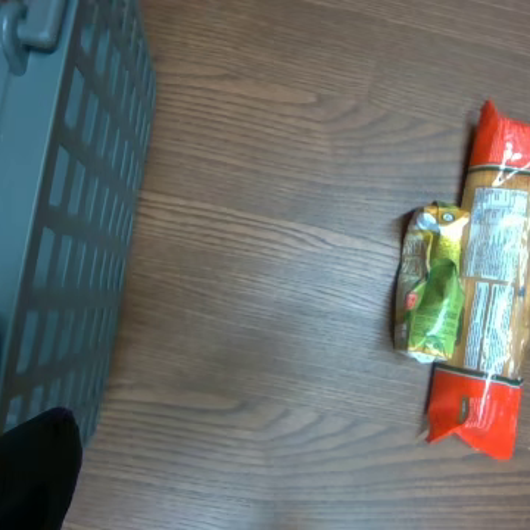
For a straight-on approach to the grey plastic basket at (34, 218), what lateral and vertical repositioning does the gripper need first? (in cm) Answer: Left: 11.1 centimeters and up: 0.8 centimeters.
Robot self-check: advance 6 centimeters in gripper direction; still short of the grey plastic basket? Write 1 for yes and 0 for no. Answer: 1
